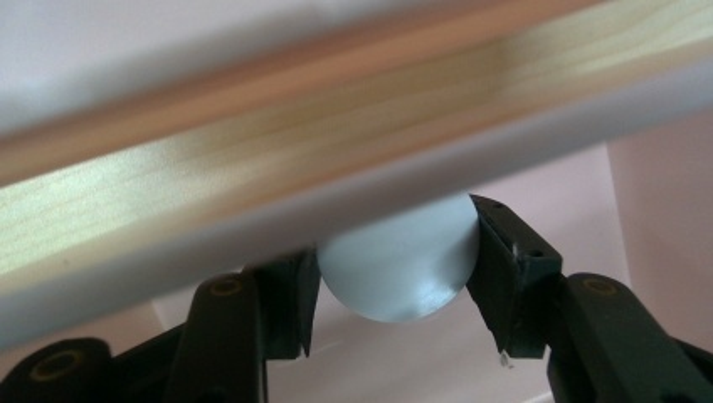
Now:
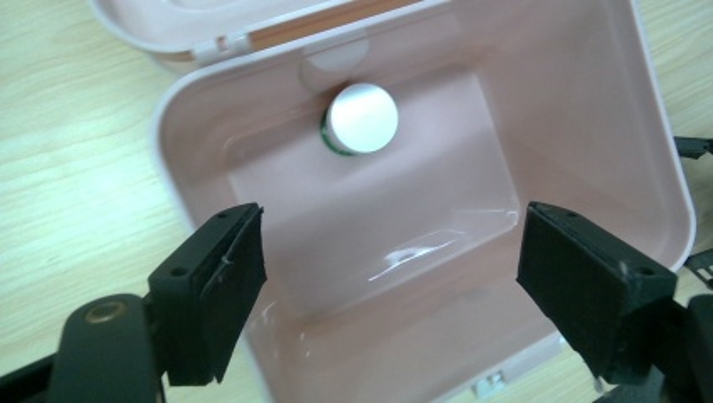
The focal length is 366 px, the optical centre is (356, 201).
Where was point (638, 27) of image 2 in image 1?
out of view
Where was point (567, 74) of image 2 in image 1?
out of view
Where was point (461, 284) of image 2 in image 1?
out of view
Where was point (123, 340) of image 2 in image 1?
on the gripper
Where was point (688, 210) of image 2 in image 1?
out of view
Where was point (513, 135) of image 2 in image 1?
[658, 234]
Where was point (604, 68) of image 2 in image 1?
out of view
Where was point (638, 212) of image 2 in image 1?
out of view
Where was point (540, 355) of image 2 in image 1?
out of view
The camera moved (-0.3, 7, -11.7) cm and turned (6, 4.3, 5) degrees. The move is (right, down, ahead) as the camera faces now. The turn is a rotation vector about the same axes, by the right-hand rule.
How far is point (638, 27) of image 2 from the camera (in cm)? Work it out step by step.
Same point in image 1: out of view, so can't triangulate
Depth by eye ≈ 17.0 cm
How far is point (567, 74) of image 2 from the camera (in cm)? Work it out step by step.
Same point in image 1: out of view, so can't triangulate
Depth by eye ≈ 21.5 cm
